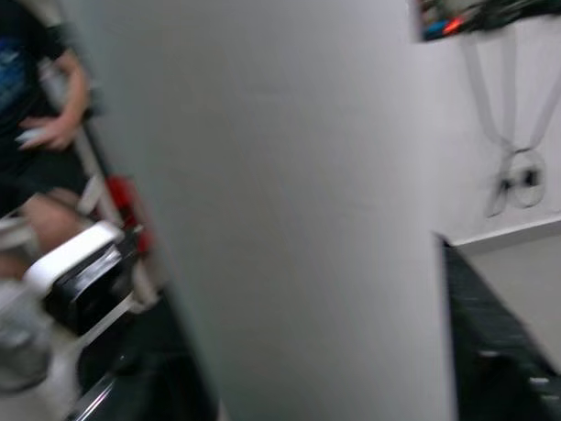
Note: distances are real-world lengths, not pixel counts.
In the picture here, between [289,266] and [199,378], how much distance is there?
28 millimetres

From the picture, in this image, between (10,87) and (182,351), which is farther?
(10,87)

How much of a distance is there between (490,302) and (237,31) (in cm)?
6.2

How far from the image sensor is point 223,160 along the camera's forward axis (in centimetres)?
5.1

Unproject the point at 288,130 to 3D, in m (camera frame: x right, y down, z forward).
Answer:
(0.001, -0.011, 0.050)

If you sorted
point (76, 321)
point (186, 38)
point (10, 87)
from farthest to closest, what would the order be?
point (10, 87)
point (76, 321)
point (186, 38)

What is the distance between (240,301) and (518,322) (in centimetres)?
4.8

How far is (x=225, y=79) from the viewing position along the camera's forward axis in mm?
47

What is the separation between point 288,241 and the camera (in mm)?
54

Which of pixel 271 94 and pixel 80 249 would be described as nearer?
pixel 271 94

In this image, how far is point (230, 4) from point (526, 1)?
1277 millimetres

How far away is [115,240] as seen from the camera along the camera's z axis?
19.9 cm

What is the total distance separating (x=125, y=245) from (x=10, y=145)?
960 millimetres

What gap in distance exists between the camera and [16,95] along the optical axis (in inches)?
36.60

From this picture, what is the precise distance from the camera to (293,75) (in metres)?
0.048

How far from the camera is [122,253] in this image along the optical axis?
19.5 centimetres

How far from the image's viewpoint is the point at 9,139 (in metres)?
0.931

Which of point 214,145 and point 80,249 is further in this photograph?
point 80,249

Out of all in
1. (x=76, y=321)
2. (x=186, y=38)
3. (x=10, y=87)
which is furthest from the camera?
(x=10, y=87)

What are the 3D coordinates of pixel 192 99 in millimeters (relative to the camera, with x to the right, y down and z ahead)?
(-11, -15, 49)

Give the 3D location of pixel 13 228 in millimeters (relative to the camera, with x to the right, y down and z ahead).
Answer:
(-623, 42, 872)

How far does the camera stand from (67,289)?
0.580ft
